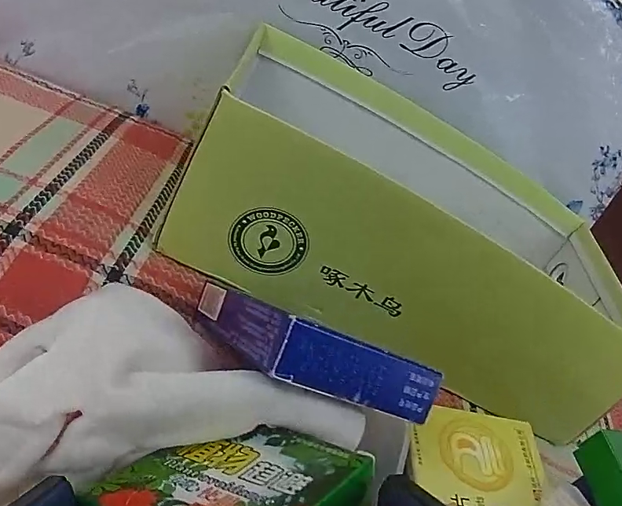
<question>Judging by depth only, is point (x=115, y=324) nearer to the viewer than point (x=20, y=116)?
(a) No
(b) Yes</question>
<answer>(b) Yes</answer>
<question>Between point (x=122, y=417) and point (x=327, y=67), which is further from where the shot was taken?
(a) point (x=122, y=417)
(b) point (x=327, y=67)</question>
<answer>(b) point (x=327, y=67)</answer>
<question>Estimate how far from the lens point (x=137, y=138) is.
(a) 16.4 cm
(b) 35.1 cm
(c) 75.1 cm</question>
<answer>(b) 35.1 cm</answer>
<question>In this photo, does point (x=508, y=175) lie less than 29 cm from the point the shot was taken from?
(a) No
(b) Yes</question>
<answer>(a) No</answer>
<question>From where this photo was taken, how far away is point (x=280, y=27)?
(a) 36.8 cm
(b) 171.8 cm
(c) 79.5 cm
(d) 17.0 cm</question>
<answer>(a) 36.8 cm</answer>
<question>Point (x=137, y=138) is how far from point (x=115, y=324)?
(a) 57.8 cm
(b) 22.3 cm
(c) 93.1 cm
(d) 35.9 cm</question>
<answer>(b) 22.3 cm</answer>
